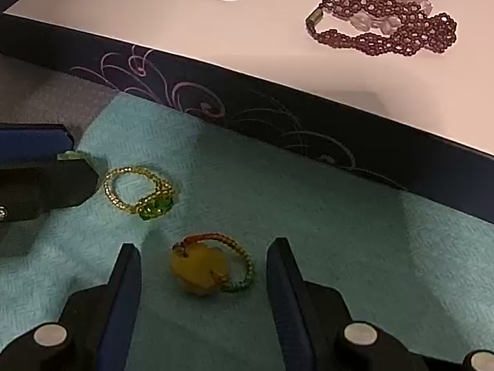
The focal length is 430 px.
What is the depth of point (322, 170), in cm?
14.7
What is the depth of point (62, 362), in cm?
7.2
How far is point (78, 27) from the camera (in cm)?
22.5
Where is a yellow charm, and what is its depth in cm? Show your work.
Position in the image: (199, 266)
Edge pixels: (171, 268), (227, 268)
Span in pixels = 227 − 171 = 56 px
Physical span ≈ 1.7 cm
Distance = focal length × physical span ÷ span in pixels = 430 × 1.7 ÷ 56 = 13.1 cm
